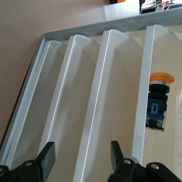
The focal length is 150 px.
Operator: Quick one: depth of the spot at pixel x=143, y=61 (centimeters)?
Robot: 20.2
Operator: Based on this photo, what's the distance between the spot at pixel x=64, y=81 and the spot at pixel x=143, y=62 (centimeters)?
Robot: 12.2
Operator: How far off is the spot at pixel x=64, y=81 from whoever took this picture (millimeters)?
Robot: 236
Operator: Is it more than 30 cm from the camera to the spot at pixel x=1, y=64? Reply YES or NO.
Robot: NO
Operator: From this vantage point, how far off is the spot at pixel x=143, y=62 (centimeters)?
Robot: 20.1
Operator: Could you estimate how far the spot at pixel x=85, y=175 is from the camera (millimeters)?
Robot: 185
